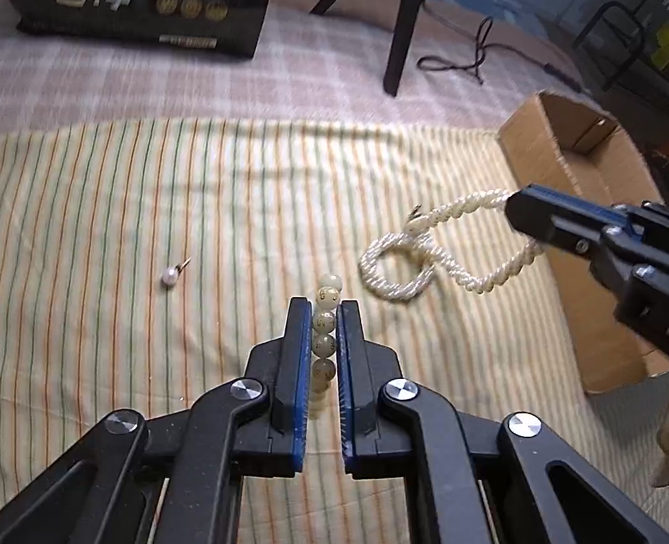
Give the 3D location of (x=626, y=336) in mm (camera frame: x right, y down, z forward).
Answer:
(199, 53, 220)

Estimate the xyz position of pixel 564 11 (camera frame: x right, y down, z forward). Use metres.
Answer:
(1.291, -1.348, 1.569)

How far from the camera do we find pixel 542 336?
10.50 inches

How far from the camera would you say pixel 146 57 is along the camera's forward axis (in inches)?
9.93

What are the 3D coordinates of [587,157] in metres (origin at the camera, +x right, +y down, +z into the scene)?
(0.300, -0.122, 0.390)

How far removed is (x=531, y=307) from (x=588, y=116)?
0.23 metres

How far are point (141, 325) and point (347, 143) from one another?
0.606ft

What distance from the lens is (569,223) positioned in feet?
0.45

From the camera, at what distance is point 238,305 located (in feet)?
0.69

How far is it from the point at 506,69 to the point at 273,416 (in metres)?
0.50

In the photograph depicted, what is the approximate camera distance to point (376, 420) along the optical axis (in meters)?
0.08

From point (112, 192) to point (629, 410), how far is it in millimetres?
435

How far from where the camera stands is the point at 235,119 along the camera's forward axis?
249 millimetres

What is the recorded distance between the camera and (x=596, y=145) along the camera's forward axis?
0.38m

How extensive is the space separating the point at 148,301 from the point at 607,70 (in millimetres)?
2225

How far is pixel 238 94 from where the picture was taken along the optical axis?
26.7 cm

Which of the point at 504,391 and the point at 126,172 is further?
the point at 504,391

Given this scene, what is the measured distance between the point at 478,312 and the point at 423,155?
0.420ft

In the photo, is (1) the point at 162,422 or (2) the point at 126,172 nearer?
(1) the point at 162,422

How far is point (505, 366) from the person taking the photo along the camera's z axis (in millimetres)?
248

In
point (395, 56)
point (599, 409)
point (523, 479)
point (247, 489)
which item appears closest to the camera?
point (523, 479)

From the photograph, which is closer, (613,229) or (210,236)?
(613,229)

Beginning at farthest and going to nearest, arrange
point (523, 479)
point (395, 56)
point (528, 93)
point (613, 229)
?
point (528, 93) → point (395, 56) → point (613, 229) → point (523, 479)
